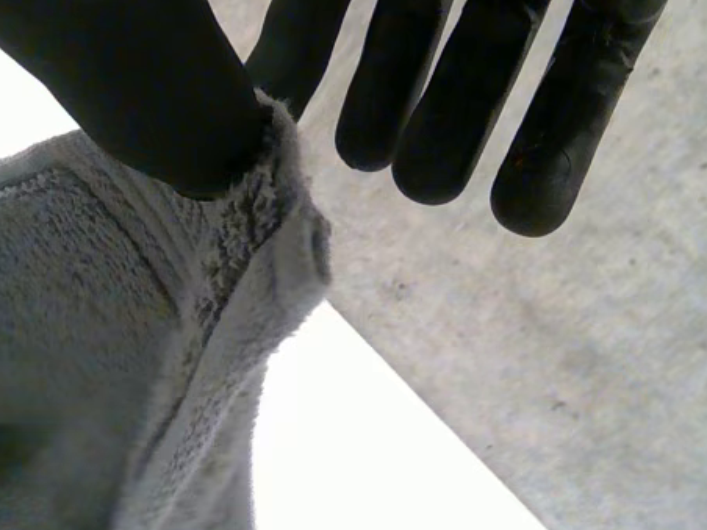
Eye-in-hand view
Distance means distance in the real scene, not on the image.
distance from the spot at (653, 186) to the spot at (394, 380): 33.1 centimetres
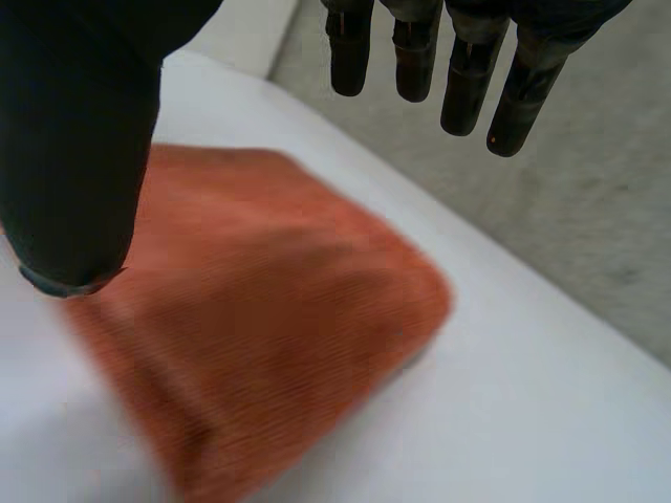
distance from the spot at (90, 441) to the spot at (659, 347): 68.4 centimetres
